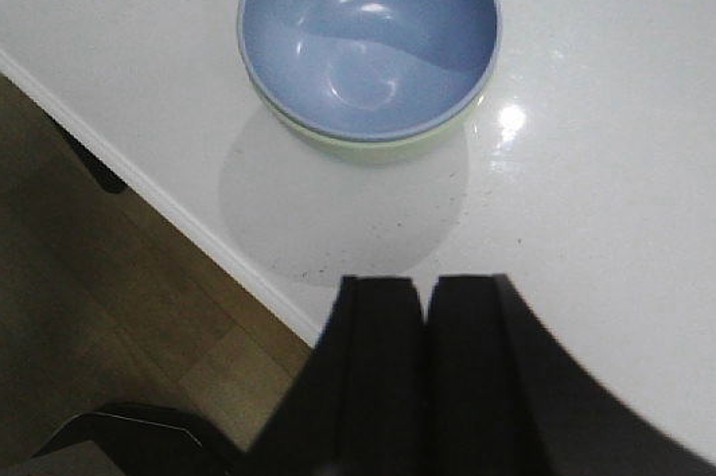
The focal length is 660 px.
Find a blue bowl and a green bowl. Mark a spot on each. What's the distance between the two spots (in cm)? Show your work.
Blue bowl: pixel (368, 20), depth ≈ 40.1 cm
Green bowl: pixel (357, 149), depth ≈ 32.6 cm
Offset in the image plane ≈ 7.8 cm
Depth offset = 40.1 - 32.6 = 7.5 cm
Straight-line distance = sqrt(offset in the image plane^2 + depth offset^2) = sqrt(7.8^2 + 7.5^2) = 10.8 cm
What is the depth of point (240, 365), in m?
1.060
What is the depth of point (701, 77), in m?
0.418
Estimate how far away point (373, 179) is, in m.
0.377
